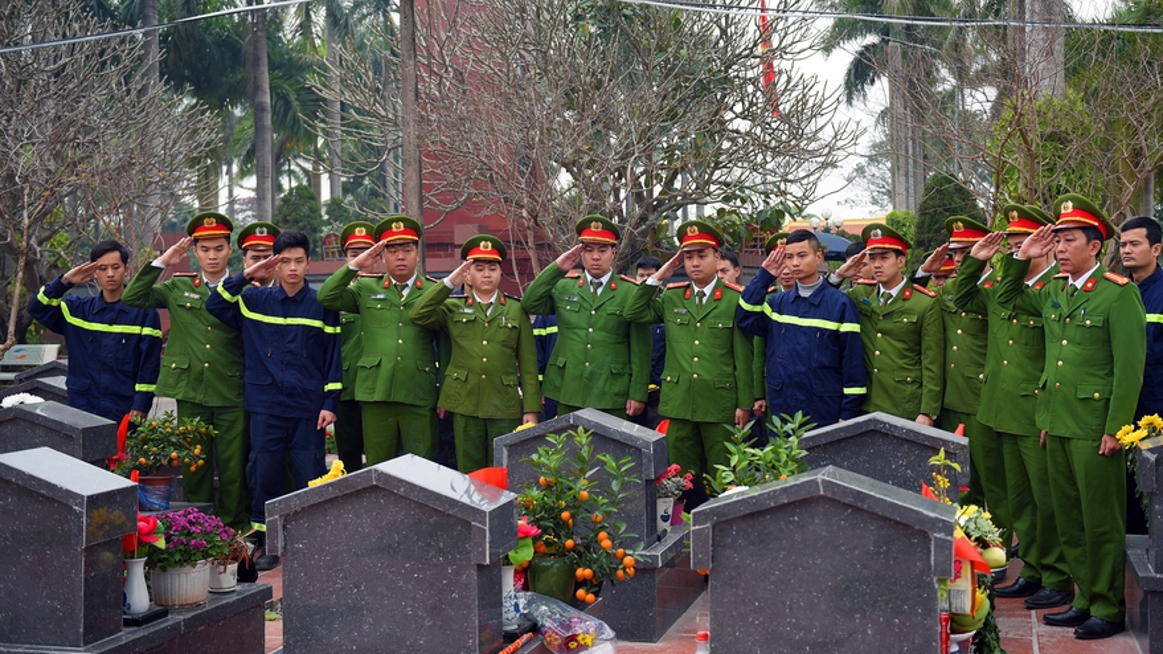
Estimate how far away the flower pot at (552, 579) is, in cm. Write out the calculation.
Edge pixels: (529, 577), (575, 577)
Real size ≈ 20.0 cm
Apparent size = 575 − 529 = 46 px
Focal length ≈ 1240 px
Depth = focal length × real size ÷ apparent size = 1240 × 20.0 ÷ 46 = 539.1 cm
